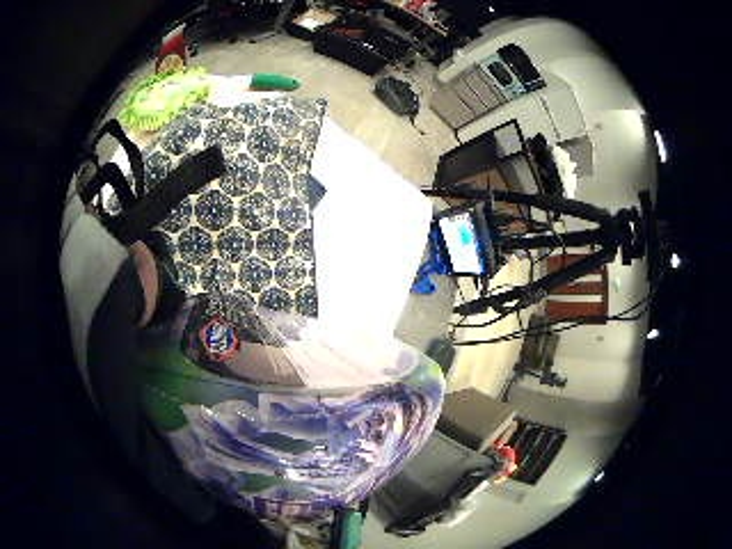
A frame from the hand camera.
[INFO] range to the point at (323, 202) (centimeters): 22
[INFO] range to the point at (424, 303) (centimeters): 31
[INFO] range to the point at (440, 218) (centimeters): 30
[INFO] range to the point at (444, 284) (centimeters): 34
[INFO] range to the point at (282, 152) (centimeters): 15
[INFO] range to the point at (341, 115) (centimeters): 80
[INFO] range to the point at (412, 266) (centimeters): 28
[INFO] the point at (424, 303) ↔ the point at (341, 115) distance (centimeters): 111
